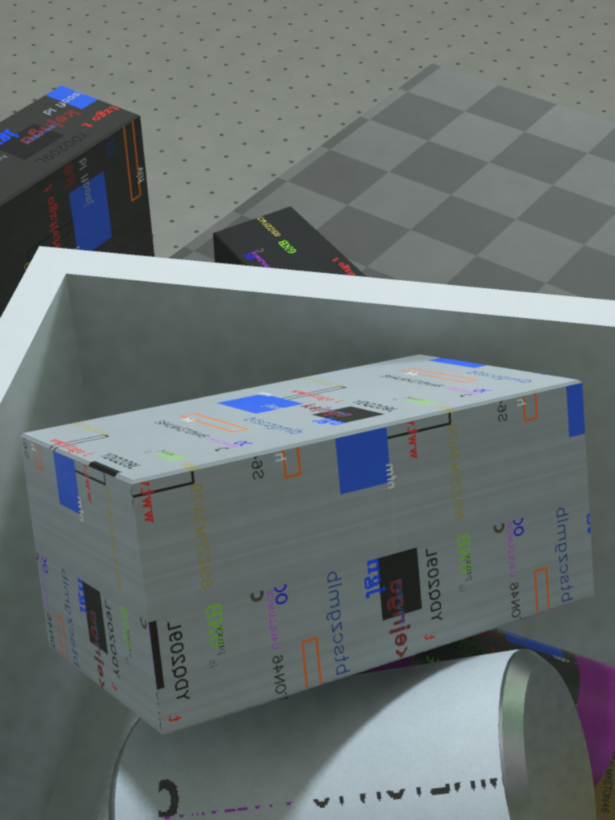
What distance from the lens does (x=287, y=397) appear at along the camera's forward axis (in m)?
0.39

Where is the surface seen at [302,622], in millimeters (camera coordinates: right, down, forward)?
(-1, 52, 339)

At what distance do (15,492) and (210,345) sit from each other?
8.2 centimetres

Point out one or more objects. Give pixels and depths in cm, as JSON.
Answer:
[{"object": "box", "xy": [306, 529], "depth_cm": 33.6}]

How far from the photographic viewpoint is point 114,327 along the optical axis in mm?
462

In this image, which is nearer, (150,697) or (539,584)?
(150,697)

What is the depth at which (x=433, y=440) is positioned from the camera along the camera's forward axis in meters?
0.35

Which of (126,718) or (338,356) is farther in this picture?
(126,718)

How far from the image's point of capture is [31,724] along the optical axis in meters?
0.47

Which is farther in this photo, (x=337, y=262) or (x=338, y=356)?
(x=337, y=262)

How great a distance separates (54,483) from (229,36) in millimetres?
2169

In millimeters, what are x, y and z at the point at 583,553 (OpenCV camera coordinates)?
(76, 40, 383)

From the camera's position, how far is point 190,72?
91.53 inches

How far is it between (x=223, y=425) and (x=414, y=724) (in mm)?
90

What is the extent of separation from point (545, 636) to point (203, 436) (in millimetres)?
227

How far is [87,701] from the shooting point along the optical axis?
52.7cm

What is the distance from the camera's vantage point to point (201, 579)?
0.32m

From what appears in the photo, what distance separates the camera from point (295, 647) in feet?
1.11
